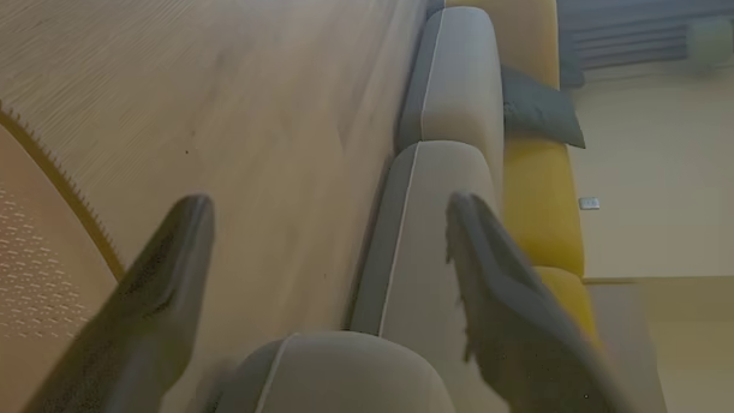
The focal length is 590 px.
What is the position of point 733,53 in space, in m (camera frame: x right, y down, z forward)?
(2.512, -1.053, 3.972)

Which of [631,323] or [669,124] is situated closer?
[631,323]

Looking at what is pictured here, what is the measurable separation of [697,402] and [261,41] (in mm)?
2598

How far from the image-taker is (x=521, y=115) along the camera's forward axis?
2884 mm

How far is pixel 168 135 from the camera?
32.08 inches

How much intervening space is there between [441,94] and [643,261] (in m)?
1.30

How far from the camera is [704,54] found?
155.32 inches

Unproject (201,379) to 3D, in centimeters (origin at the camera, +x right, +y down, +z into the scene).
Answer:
(-24.2, 24.9, 86.9)

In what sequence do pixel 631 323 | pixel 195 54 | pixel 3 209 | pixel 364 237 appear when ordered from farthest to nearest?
1. pixel 631 323
2. pixel 364 237
3. pixel 195 54
4. pixel 3 209

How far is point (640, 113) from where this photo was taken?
3709 millimetres

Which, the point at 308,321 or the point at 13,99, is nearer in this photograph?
the point at 13,99

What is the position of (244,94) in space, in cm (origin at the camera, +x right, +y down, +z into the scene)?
(-22.6, -20.6, 104.8)

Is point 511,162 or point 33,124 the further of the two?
point 511,162

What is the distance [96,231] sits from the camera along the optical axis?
17.83 inches

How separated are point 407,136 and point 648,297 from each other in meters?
1.48

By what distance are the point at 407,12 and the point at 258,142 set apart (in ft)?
5.67

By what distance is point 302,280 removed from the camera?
1.28 metres

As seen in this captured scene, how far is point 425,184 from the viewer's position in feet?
6.07

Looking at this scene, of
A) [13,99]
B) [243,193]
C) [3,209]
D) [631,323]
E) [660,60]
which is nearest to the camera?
[3,209]

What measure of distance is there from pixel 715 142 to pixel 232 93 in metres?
3.29

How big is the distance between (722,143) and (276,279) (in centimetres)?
320.5

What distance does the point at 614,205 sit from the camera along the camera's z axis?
3.09 metres

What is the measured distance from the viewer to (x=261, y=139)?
1.10 metres
